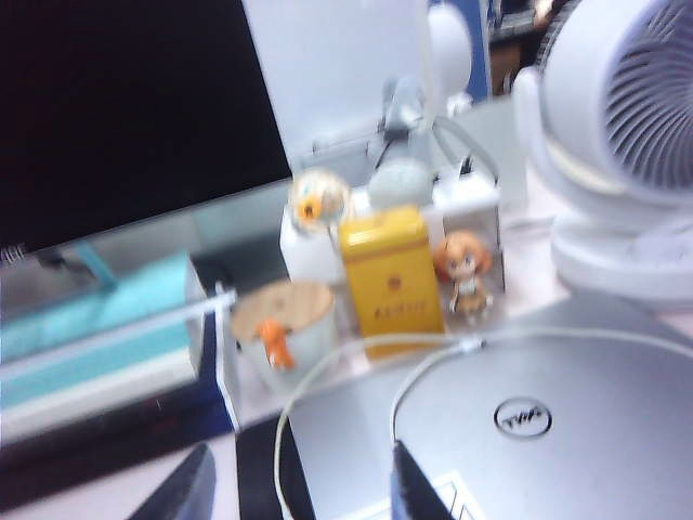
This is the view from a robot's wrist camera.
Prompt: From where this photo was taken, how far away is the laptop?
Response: 36.7 centimeters

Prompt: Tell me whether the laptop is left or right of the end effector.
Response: right

